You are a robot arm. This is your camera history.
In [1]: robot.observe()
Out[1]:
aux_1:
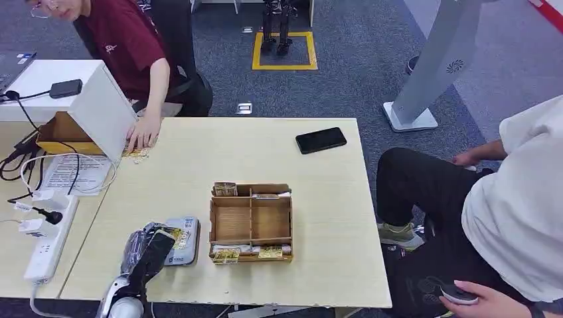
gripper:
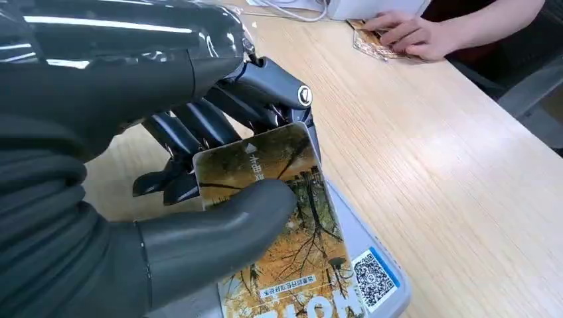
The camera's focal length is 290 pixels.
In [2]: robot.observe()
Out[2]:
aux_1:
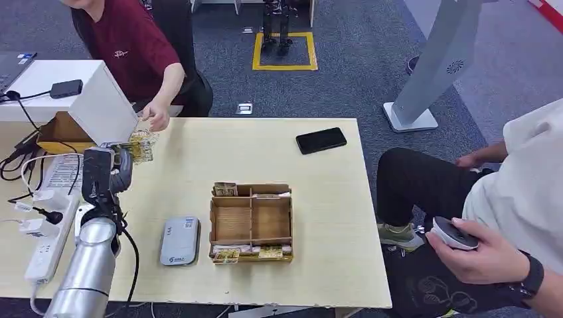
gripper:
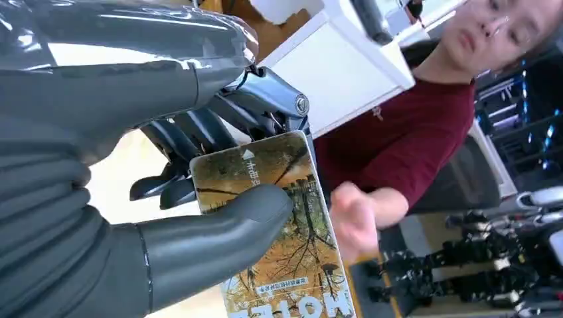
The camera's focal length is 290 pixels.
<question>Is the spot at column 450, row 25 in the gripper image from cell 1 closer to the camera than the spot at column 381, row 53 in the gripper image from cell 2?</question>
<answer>No.</answer>
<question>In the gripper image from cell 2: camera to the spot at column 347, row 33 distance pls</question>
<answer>Approx. 296 millimeters.</answer>
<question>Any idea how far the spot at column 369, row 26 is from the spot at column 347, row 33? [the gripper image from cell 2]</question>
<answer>Approx. 29 millimeters.</answer>
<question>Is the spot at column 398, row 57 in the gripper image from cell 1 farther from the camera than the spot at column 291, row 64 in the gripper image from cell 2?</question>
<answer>Yes.</answer>
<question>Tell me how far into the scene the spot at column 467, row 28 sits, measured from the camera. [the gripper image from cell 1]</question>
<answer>Approx. 442 millimeters.</answer>
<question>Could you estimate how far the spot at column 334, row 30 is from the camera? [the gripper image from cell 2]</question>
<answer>Approx. 298 millimeters.</answer>
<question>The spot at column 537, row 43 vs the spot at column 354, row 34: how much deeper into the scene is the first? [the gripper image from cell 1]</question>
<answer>Approx. 211 millimeters.</answer>
